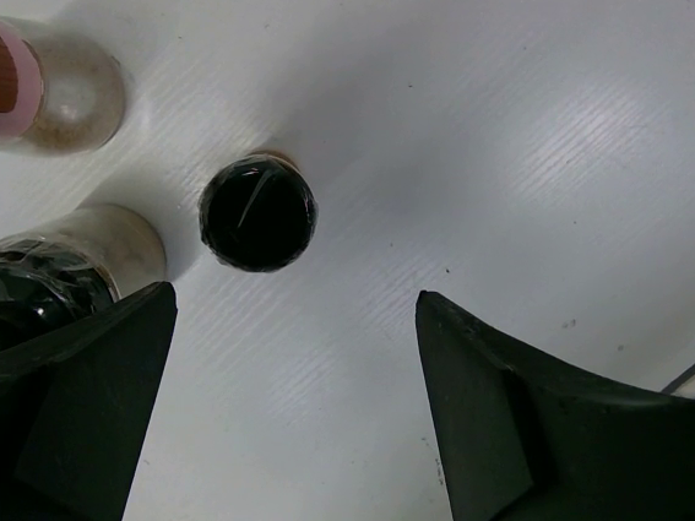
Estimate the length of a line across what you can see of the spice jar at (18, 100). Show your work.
Actual span ~ 5.2 cm
Edge pixels: (14, 150), (25, 21)
Span in the image = sqrt((25 - 14)**2 + (150 - 21)**2) = 129 px
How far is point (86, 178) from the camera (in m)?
0.261
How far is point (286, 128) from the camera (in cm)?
26.1
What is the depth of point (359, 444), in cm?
30.8
